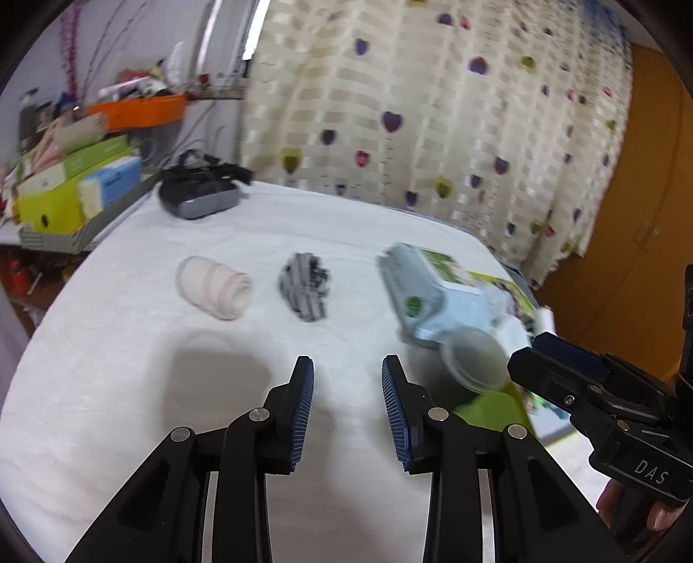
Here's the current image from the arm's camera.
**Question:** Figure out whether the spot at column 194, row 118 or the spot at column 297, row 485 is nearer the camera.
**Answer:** the spot at column 297, row 485

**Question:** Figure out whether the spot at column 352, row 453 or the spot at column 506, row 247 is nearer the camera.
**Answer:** the spot at column 352, row 453

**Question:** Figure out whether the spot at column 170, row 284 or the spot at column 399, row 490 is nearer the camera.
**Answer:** the spot at column 399, row 490

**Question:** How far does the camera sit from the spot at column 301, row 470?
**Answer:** roughly 0.16 meters

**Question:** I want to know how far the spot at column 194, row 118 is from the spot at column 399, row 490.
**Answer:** roughly 0.91 meters

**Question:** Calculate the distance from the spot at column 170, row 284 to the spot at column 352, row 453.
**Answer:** roughly 0.25 meters

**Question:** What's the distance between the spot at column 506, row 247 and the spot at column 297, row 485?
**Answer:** roughly 1.05 meters

